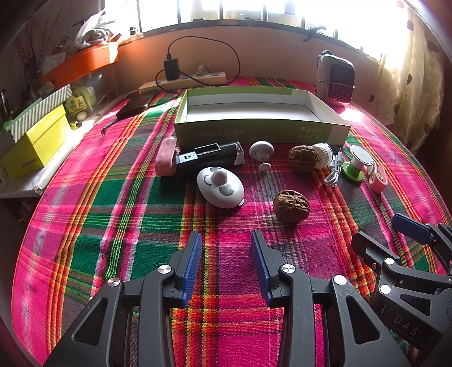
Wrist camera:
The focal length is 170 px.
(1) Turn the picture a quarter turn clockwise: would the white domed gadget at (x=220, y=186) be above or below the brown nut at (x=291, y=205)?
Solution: Above
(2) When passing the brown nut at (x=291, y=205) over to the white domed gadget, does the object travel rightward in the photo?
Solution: No
